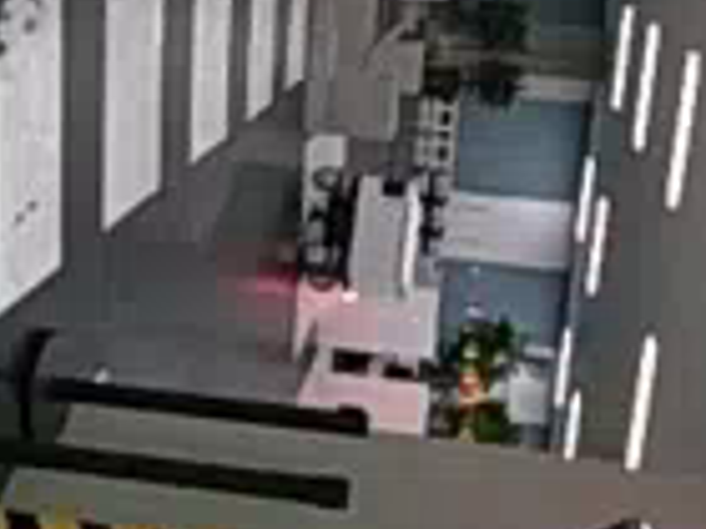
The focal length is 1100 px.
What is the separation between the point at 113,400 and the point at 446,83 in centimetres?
928.2

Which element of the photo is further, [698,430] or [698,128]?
[698,128]

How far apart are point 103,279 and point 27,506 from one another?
2.904ft

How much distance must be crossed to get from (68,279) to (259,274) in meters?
2.775

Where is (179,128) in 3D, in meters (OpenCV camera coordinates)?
(-0.642, -0.503, 3.982)

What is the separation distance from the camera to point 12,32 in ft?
8.274

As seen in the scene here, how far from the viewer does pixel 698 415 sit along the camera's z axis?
7.146m

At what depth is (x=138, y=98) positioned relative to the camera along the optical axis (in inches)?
137.93

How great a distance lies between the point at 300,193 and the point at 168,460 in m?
4.463

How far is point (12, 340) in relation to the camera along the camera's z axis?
2.750m

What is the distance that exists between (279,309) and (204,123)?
247.9cm

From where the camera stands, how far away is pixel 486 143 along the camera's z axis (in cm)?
1188.6

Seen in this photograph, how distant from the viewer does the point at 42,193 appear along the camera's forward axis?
2825 mm

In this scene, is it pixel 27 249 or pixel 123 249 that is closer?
pixel 27 249

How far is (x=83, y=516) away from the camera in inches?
106.03

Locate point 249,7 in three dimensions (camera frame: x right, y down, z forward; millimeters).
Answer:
(-474, -1174, 4908)

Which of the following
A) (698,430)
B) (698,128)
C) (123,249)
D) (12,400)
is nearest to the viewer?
(12,400)

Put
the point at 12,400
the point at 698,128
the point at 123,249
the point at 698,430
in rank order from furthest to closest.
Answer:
the point at 698,128 > the point at 698,430 > the point at 123,249 > the point at 12,400

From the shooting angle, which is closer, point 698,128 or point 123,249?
point 123,249

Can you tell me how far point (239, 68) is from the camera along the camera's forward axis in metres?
4.827

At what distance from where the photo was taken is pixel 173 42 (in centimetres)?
380.2

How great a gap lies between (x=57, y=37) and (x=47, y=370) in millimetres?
898

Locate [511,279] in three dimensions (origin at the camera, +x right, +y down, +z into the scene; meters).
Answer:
(1.705, 0.149, 11.967)
